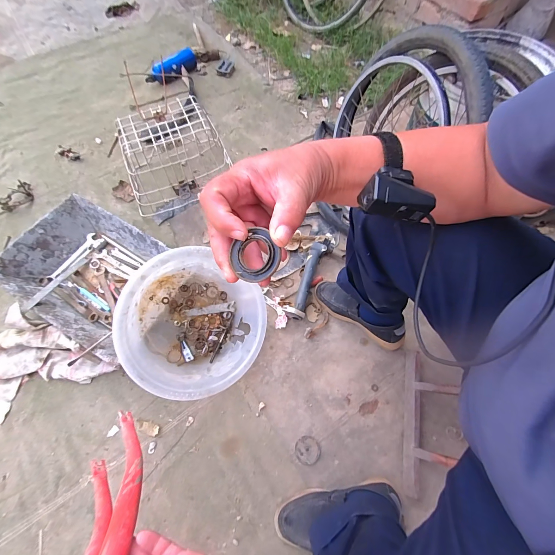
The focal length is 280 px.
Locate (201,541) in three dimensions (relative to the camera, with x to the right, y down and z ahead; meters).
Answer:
(-0.159, 0.553, 0.580)

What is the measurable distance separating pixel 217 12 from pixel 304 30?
45.2 centimetres

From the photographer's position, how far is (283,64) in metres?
1.24

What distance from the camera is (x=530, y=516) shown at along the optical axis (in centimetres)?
20.5

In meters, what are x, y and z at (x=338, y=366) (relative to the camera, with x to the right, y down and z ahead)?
(0.165, 0.240, 0.745)

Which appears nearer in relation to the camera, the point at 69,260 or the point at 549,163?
the point at 549,163

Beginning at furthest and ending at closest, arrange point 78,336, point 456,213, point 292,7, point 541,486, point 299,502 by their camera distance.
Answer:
1. point 292,7
2. point 78,336
3. point 299,502
4. point 456,213
5. point 541,486

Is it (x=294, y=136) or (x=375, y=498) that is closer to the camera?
(x=375, y=498)

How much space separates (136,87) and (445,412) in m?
1.64

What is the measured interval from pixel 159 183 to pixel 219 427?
2.536 ft

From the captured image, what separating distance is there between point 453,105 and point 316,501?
95.3 cm

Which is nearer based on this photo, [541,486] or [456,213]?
[541,486]

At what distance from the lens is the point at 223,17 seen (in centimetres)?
138.5

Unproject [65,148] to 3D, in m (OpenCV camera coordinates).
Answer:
(-0.773, -0.469, 1.009)

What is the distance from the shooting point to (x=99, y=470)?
1.621ft

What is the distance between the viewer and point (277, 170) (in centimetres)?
23.5

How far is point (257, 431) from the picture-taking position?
0.68 m

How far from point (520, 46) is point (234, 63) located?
1.15 m

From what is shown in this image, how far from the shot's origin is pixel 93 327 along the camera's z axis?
28.24 inches

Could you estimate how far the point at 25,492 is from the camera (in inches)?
23.51

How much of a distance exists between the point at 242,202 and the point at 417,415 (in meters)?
0.69

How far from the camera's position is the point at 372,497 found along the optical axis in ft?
1.76

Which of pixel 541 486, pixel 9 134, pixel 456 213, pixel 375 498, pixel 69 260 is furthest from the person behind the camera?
pixel 9 134
